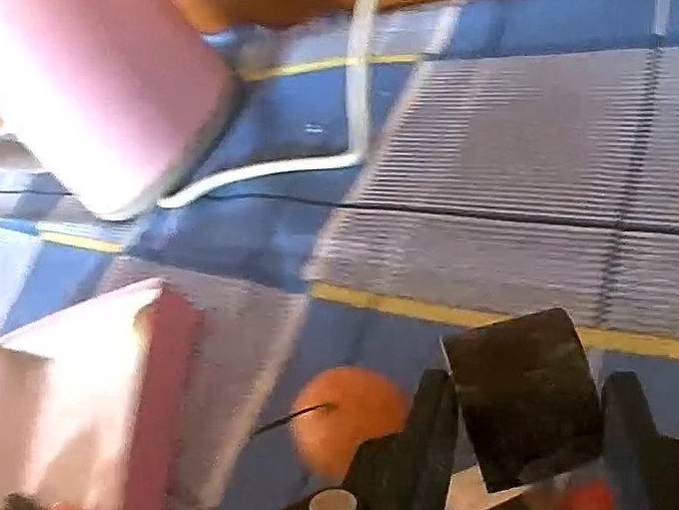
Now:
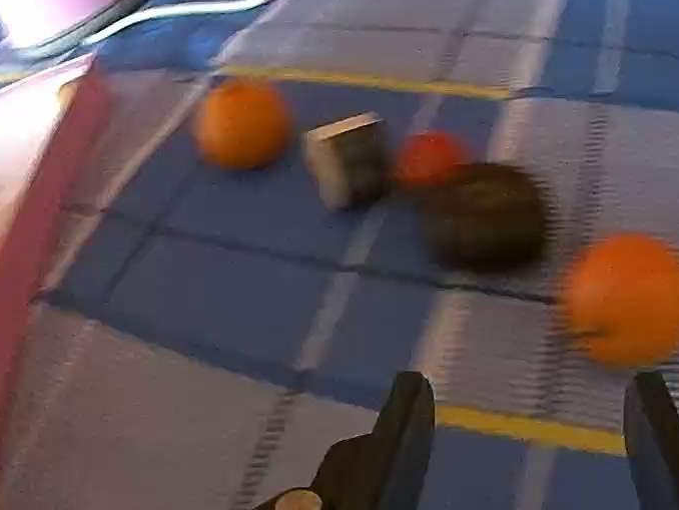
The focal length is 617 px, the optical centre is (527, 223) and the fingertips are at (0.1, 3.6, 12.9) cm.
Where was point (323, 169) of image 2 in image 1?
[462, 504]
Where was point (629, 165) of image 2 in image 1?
out of view
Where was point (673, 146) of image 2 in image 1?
out of view
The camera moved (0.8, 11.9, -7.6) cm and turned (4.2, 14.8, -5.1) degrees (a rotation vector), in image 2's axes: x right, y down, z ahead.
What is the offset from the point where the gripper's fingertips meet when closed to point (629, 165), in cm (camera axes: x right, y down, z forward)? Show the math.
Match in image 1: out of view, so can't triangulate
Depth by eye ≈ 24.5 cm
Right of the camera = (x − centre x) × depth ÷ focal length = (629 − 527) × 24.5 ÷ 617 = 4.1 cm
Down from the camera = (y − centre y) × depth ÷ focal length = (165 − 223) × 24.5 ÷ 617 = -2.3 cm
Offset = (right, down, depth) − fingertips = (4.1, -2.3, 24.5) − (0.1, 3.6, 12.9) = (4.0, -5.9, 11.6) cm
Is that point where the fingertips would close? no
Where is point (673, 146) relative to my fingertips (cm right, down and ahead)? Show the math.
Match in image 1: out of view, so can't triangulate
Depth by eye ≈ 25.1 cm
Right of the camera ≈ 6.1 cm
Down from the camera ≈ -3.2 cm
Offset = (right, down, depth) − fingertips = (6.1, -3.2, 25.1) − (0.1, 3.6, 12.9) = (6.0, -6.8, 12.2) cm
Is that point where the fingertips would close? no
